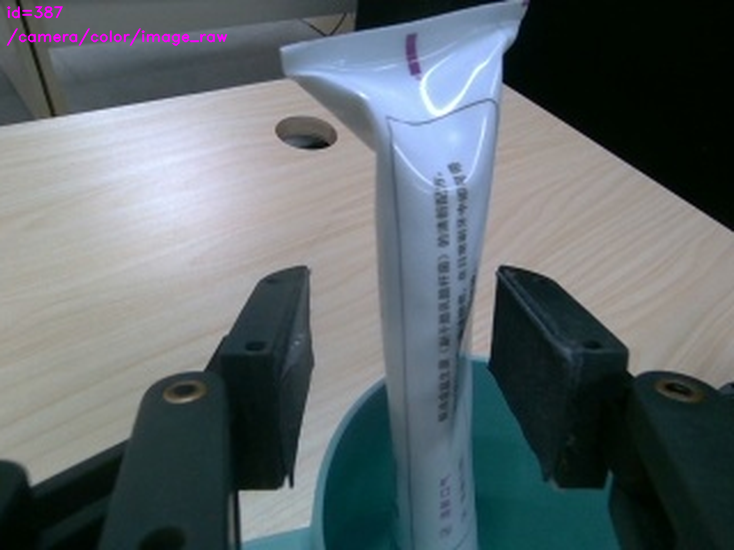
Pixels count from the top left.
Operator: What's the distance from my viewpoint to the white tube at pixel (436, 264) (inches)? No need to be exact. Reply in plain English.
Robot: The camera sees the white tube at pixel (436, 264) at a depth of 3 inches.
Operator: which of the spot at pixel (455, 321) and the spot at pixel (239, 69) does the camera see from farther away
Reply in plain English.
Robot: As for the spot at pixel (455, 321) and the spot at pixel (239, 69), the farther away is the spot at pixel (239, 69).
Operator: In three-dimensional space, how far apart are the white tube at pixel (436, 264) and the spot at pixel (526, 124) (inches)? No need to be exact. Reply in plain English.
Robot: The real-world distance between the white tube at pixel (436, 264) and the spot at pixel (526, 124) is approximately 17 inches.
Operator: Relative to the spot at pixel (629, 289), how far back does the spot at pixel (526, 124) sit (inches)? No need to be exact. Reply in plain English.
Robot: The depth of the spot at pixel (526, 124) exceeds that of the spot at pixel (629, 289) by 5 inches.
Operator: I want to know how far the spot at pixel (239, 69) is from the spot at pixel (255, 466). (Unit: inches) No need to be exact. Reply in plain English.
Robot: Measured point to point, the spot at pixel (239, 69) and the spot at pixel (255, 466) are 72 inches apart.
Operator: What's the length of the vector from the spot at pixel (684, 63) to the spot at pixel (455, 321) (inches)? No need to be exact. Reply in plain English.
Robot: The direct distance between the spot at pixel (684, 63) and the spot at pixel (455, 321) works out to 25 inches.
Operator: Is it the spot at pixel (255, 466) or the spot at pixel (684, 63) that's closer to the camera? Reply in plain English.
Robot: Checking the spot at pixel (255, 466) against the spot at pixel (684, 63), the one with less depth is the spot at pixel (255, 466).
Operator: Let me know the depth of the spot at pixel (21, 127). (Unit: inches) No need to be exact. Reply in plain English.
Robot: Along the camera's viewing axis, the spot at pixel (21, 127) is 13 inches out.
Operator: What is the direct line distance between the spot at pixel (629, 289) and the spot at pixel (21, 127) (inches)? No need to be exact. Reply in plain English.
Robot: From the spot at pixel (629, 289) to the spot at pixel (21, 127) it is 17 inches.
